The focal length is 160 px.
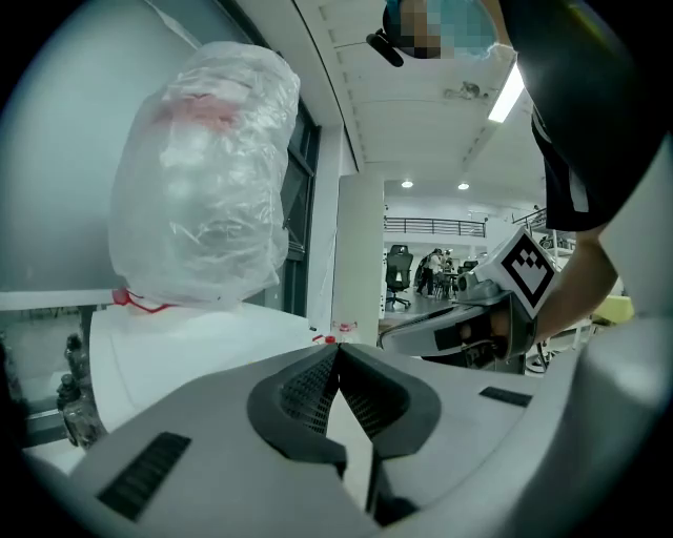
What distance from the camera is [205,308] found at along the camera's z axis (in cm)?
15.7

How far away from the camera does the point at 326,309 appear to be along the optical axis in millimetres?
1328

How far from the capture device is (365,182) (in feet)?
4.242

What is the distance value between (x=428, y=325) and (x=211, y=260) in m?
0.204

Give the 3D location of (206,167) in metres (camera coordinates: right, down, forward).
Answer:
(-0.111, -0.086, 0.099)

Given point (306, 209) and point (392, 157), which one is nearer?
point (306, 209)

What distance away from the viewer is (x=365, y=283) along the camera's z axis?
126.2 cm

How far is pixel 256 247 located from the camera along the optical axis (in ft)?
0.532

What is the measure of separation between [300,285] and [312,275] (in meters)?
0.151

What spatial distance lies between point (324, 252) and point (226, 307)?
3.886 ft

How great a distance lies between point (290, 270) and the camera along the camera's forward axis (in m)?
1.410

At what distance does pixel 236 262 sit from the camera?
14.8 centimetres

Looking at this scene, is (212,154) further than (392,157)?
No

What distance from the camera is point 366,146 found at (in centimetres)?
208.3

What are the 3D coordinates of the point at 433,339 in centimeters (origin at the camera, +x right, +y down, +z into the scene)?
(8.5, 6.3, 11.9)

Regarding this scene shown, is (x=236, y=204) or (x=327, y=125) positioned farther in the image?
(x=327, y=125)

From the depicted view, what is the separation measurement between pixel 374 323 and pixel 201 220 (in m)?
1.292
